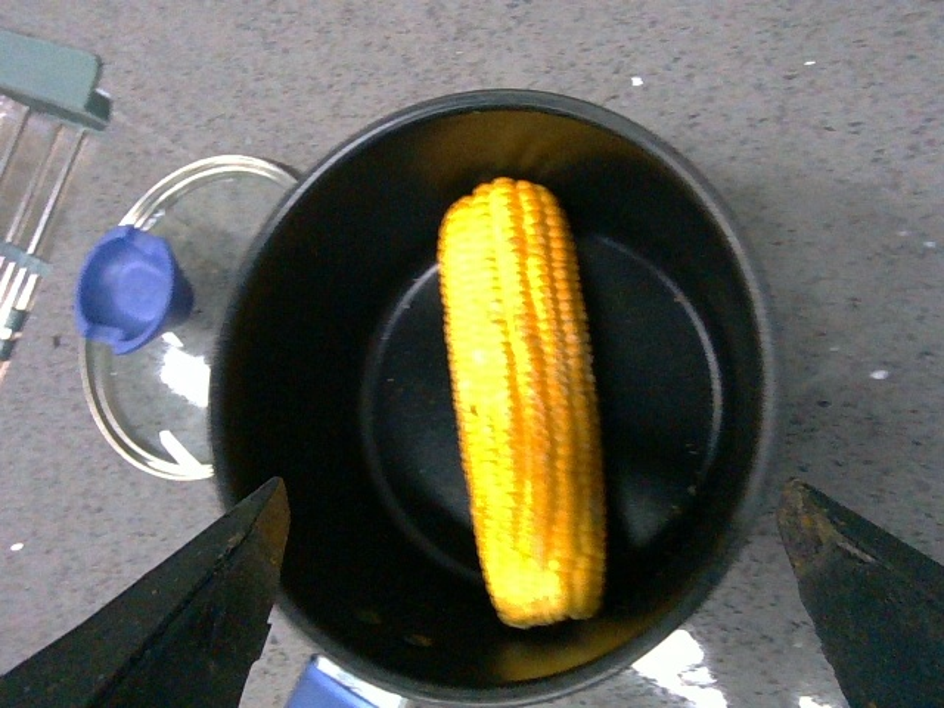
**Question:** If you measured the corn seen at x=512, y=301 with a tape, what would you get along its longest side?
**Answer:** approximately 150 millimeters

**Question:** Would the corn seen at x=512, y=301 make it through a 77 millimeters-wide passage? Yes or no?
**Answer:** yes

**Question:** What's the distance to the corn seen at x=512, y=301 from the camera position?
**Answer:** approximately 200 millimeters

